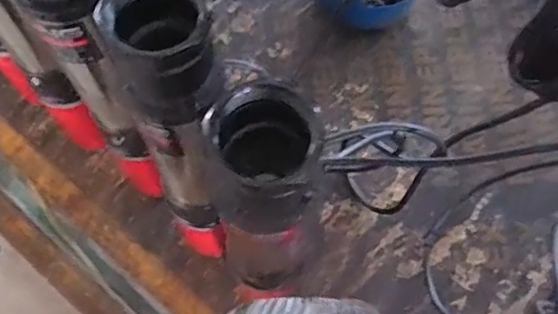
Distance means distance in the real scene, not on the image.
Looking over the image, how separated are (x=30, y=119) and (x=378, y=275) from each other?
0.473 metres

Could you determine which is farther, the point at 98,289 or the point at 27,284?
the point at 27,284

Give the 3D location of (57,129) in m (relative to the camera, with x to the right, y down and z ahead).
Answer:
(-0.277, -0.035, 0.737)

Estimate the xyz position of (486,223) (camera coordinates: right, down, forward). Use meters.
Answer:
(0.256, 0.081, 0.717)

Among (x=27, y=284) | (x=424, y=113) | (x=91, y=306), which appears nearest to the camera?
(x=91, y=306)

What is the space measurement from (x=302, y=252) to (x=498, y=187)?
260mm

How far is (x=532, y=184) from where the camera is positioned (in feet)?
2.369

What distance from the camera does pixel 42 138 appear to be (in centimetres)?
73.3

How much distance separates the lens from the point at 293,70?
0.778 metres

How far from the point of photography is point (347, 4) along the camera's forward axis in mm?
797

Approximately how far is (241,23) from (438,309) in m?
0.447

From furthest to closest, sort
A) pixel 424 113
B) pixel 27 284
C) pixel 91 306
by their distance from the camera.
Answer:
1. pixel 27 284
2. pixel 424 113
3. pixel 91 306

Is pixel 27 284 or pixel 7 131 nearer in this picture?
pixel 7 131

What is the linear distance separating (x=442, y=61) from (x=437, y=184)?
7.12 inches

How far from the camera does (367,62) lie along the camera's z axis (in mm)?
781

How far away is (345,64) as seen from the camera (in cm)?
77.8

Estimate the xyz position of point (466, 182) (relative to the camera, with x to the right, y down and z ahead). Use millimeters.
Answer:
(235, 31, 726)

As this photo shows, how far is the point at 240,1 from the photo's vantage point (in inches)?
31.90

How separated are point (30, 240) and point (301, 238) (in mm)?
324

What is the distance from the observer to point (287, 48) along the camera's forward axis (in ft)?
2.576

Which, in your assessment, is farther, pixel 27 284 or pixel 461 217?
pixel 27 284

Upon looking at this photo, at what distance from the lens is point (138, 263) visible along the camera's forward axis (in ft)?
2.238

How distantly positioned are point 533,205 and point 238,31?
0.446 m
